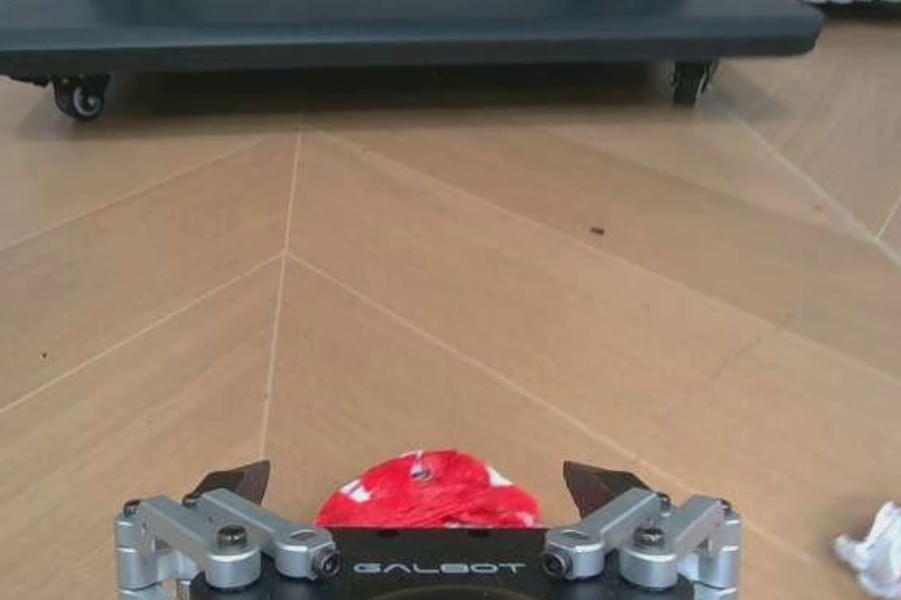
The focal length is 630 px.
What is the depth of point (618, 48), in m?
0.51
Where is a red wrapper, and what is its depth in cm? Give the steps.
Position in the image: (427, 492)
Edges: (336, 490), (524, 489)
Size in the image = sqrt((524 - 336)^2 + (490 - 489)^2) = 188 px
Physical size ≈ 7.4 cm
Distance from the camera = focal length * physical size / size in the image = 630 * 7.4 / 188 = 24.8 cm
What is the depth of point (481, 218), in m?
0.45
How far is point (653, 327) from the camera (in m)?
0.36
